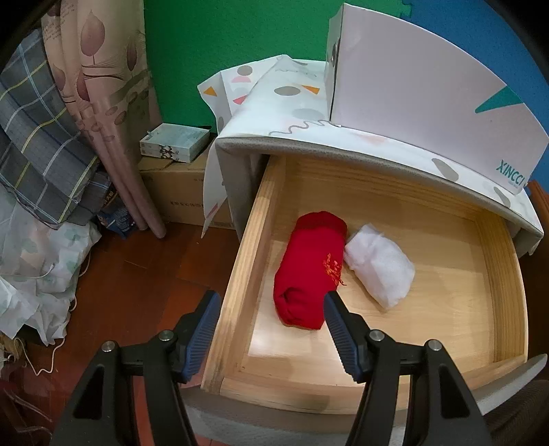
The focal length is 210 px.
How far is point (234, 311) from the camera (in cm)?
14.6
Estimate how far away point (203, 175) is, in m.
0.47
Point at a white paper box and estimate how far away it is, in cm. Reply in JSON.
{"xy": [397, 81], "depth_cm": 10.9}
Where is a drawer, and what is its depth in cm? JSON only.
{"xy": [300, 361], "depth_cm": 18.4}
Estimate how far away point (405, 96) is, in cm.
11.7
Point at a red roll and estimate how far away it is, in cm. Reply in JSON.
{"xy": [309, 271], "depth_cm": 18.4}
